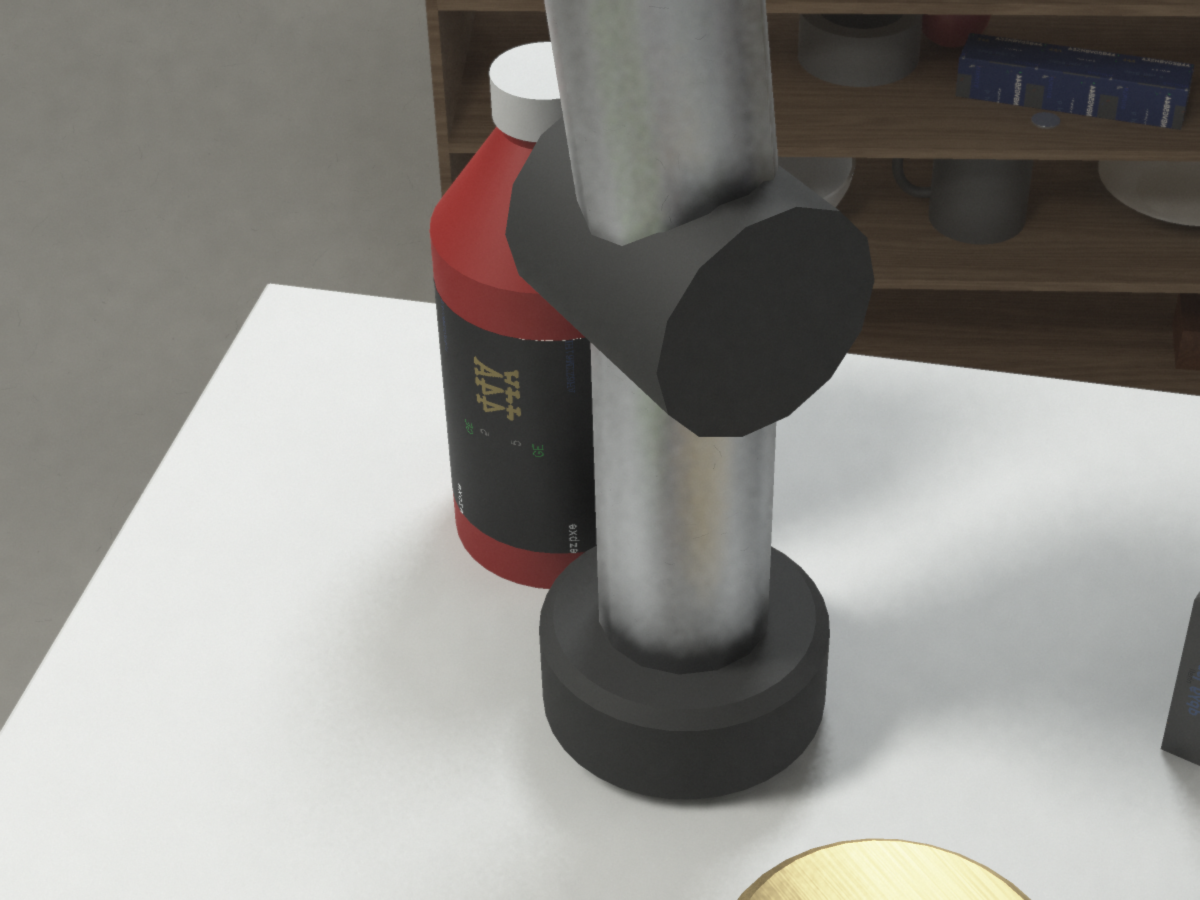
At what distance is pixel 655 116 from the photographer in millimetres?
440

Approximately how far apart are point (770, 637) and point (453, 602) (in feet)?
0.360

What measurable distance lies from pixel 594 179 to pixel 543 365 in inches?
4.70

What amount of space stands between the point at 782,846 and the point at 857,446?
16.7 centimetres

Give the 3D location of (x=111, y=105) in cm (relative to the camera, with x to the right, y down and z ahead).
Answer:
(-61.4, -43.3, 263.4)

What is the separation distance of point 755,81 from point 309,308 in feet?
1.067

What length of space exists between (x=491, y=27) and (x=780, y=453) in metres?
1.316

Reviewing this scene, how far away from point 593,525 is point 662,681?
7.6 centimetres

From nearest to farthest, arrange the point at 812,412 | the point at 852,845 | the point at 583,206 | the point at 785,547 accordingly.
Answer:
the point at 583,206 → the point at 852,845 → the point at 785,547 → the point at 812,412

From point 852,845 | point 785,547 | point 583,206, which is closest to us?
point 583,206

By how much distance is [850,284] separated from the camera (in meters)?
0.482

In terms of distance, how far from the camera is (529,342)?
0.570 metres

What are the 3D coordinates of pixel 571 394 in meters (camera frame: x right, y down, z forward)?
(-0.008, -0.015, 0.581)

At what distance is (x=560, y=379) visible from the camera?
57.7 centimetres

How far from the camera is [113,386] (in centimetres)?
219.7

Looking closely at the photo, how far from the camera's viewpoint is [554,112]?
545mm

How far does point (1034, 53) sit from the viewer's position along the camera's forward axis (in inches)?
70.44

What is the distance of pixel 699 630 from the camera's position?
54.4 centimetres

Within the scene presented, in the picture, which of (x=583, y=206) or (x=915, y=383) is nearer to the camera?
(x=583, y=206)

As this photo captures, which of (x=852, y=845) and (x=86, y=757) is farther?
(x=86, y=757)

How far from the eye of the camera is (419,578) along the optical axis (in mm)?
634

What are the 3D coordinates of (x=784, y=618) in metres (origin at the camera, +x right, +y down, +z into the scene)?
(0.050, 0.046, 0.569)
